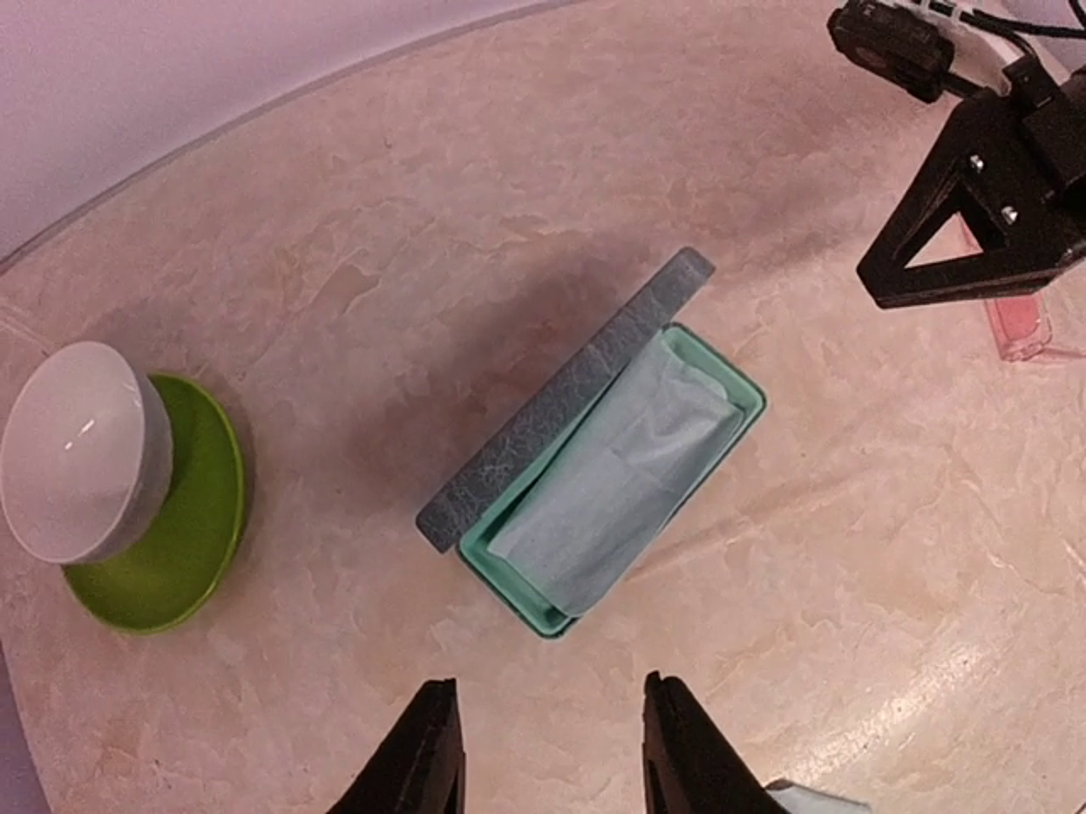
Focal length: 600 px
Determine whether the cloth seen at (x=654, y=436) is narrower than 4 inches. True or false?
true
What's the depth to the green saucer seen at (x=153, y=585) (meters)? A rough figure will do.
The green saucer seen at (x=153, y=585) sits about 0.28 meters away.
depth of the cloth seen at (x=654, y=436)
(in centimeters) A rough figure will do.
29 centimeters, roughly.
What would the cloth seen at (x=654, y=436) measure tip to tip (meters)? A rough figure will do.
Probably 0.14 meters.
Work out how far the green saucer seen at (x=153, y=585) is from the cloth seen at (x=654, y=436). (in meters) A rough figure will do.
Roughly 0.29 meters in a straight line.
